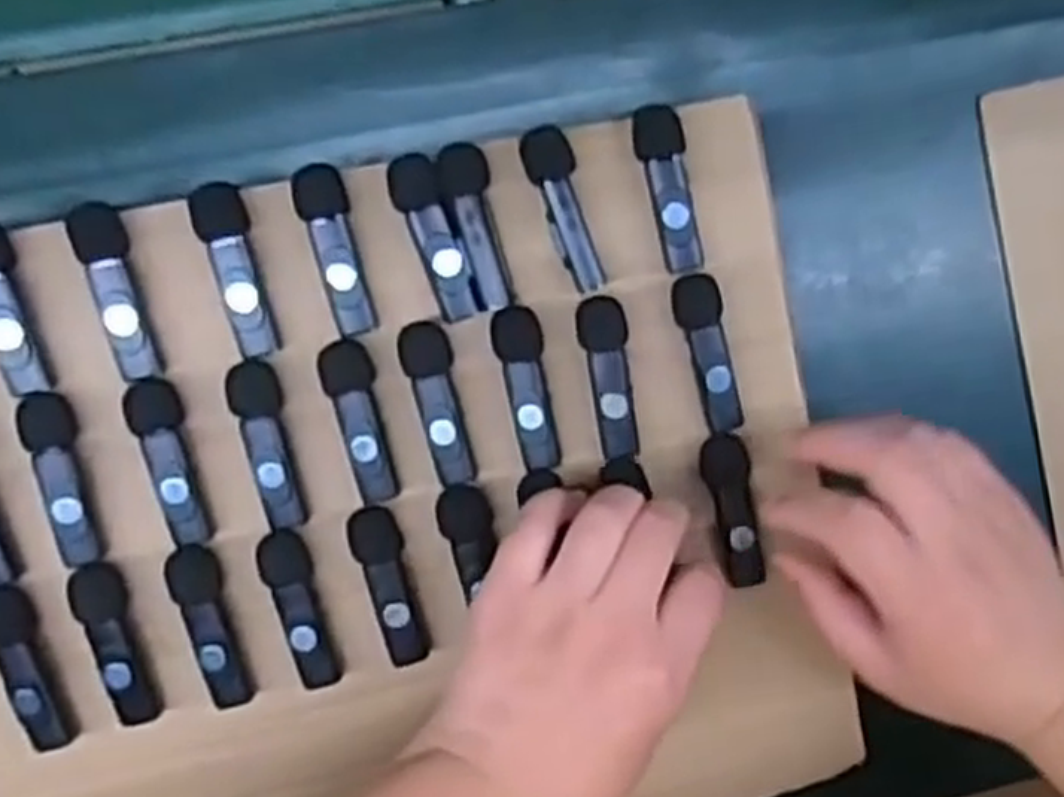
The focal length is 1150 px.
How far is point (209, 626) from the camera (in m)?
0.444
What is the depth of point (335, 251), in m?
0.427
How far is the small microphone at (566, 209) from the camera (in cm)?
45.0
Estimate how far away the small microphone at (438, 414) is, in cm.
44.8
